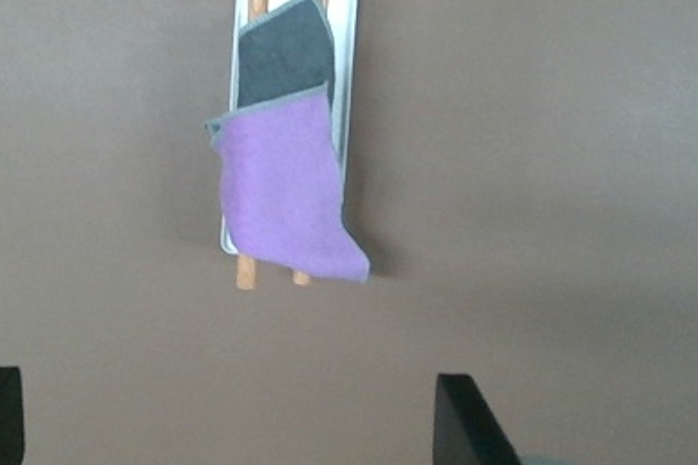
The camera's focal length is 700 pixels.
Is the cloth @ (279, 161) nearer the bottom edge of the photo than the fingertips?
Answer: no
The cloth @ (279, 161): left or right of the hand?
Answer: right
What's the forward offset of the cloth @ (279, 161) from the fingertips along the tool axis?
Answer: 34.3 cm
